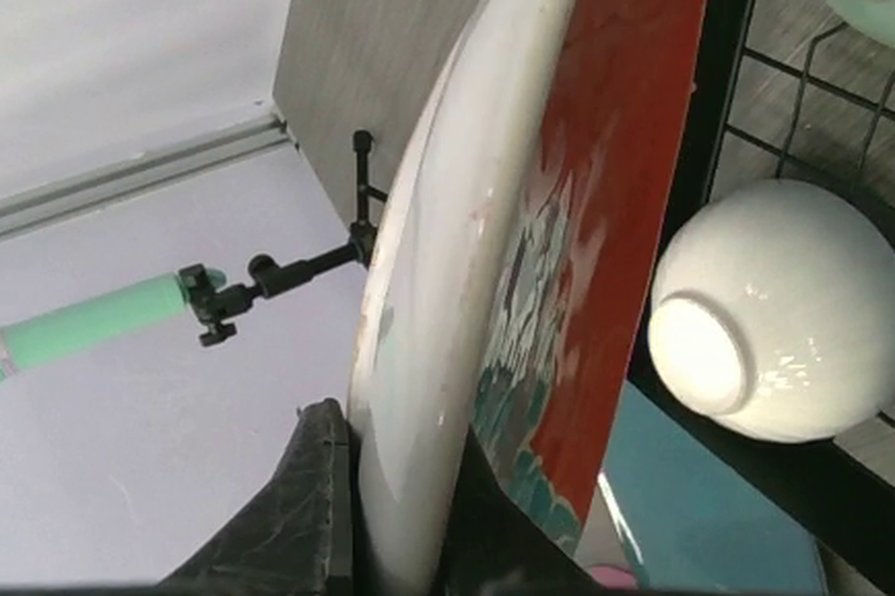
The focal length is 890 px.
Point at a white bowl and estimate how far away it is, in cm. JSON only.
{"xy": [784, 324], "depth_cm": 34.2}
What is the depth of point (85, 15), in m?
0.72
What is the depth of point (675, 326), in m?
0.38
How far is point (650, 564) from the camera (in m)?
0.61
